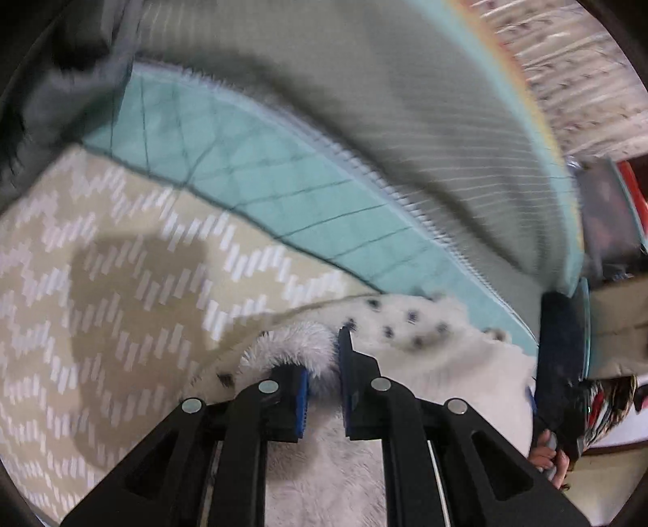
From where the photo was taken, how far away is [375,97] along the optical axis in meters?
0.16

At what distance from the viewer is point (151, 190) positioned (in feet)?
0.39

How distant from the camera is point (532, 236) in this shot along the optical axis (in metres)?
0.30

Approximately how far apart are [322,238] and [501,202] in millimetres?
247

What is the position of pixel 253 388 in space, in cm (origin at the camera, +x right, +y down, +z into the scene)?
(-2.4, 3.8, 7.5)

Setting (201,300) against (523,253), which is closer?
(201,300)

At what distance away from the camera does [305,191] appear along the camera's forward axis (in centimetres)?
17.0

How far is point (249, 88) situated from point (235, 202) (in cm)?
9.2

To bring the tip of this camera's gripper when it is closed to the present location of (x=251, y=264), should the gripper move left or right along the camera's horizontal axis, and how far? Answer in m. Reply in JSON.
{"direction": "left", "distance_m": 0.043}

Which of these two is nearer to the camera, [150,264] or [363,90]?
[150,264]

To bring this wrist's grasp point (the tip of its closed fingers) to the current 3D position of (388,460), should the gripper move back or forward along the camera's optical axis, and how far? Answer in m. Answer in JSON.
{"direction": "back", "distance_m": 0.080}

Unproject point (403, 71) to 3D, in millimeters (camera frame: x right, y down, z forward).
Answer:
(68, -175, 155)

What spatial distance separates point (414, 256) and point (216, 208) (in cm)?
17.3

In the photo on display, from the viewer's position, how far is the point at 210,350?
12.1 cm

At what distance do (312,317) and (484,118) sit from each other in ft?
0.87

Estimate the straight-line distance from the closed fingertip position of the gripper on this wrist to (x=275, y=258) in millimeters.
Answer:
58

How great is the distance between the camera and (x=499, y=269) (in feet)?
1.07

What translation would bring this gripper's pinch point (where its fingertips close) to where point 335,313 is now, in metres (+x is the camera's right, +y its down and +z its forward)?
(0.008, -0.009, 0.028)

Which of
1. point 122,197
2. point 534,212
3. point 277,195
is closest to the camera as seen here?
point 122,197

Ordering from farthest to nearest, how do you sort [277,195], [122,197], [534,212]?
[534,212]
[277,195]
[122,197]

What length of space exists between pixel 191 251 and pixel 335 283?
0.10m

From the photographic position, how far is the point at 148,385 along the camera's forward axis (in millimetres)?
98

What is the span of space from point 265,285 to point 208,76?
0.535 feet

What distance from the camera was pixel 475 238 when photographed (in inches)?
10.90

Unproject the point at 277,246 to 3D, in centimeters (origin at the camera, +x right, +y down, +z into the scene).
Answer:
(-2.9, -1.7, 15.5)

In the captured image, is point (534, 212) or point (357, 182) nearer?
point (357, 182)

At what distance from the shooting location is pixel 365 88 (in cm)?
15.9
